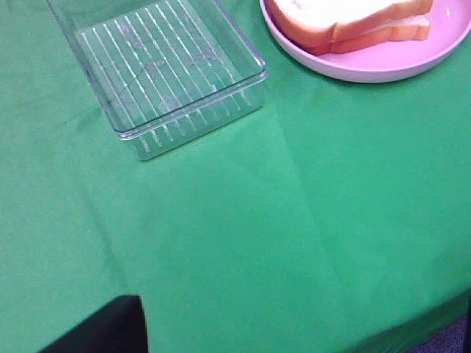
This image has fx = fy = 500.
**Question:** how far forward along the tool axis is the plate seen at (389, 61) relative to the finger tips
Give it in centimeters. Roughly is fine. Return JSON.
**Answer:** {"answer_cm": 39}

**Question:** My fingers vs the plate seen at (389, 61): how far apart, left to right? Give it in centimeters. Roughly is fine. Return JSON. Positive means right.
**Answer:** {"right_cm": 9}

